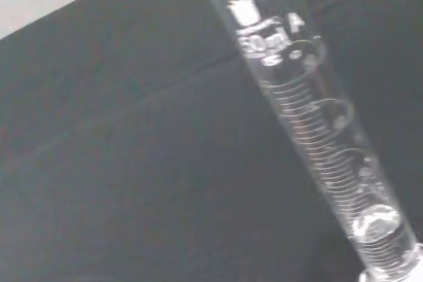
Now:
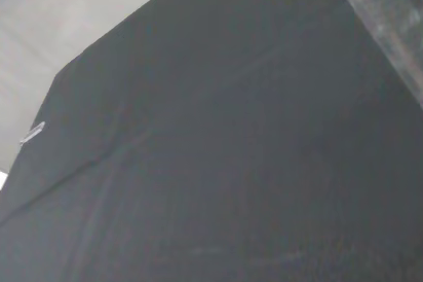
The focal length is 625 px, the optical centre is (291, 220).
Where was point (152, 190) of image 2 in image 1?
[33, 215]
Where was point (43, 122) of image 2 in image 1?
out of view
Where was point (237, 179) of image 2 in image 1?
[126, 211]
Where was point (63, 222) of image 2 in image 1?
out of view
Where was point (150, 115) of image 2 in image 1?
[34, 138]
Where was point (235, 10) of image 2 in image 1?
[131, 45]
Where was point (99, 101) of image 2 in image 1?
out of view
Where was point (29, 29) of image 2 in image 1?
out of view
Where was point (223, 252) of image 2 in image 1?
out of view
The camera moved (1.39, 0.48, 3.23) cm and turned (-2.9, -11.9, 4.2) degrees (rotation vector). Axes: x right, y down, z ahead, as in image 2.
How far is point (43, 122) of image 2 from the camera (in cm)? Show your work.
In image 1: out of view, so can't triangulate
Depth by eye ~ 85.4 cm
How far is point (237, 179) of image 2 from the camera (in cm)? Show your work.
In image 1: (126, 211)
Lens distortion: small
With the camera's turn undone = (126, 211) rotated by (2.9, 11.9, -4.2) degrees = (258, 187)
Parallax in x = 258 - 237 = 21 px
Pixels from centre = 258 - 291 = -33 px
Depth = (focal length * move right - pixels from centre * move ahead) / parallax = (625 * 1.39 - (-33) * 3.23) / 21 = (868.75 - (-106.59)) / 21 = 975.34 / 21 = 46.4 cm
